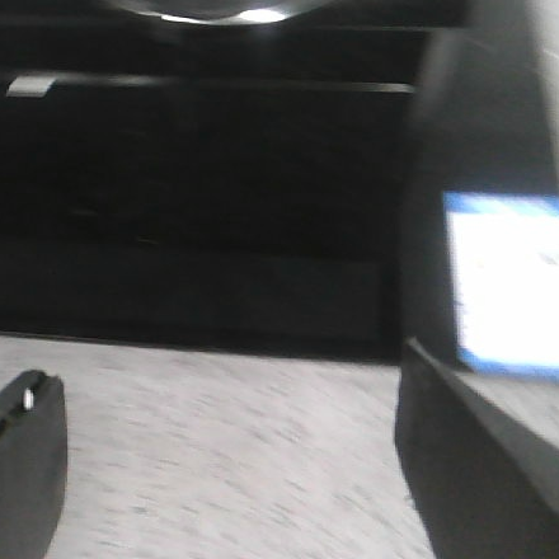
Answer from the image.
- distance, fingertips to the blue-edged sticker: 0.165m
